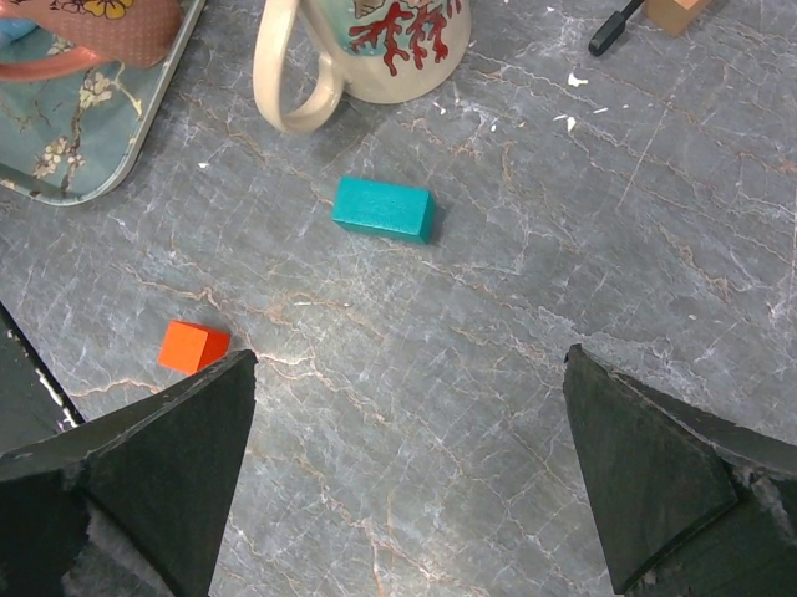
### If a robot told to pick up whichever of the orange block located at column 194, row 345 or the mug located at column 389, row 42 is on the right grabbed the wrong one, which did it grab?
the orange block

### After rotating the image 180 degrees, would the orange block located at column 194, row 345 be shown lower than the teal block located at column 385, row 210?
no

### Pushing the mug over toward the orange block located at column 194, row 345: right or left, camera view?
left

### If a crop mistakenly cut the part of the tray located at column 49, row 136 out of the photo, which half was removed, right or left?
left

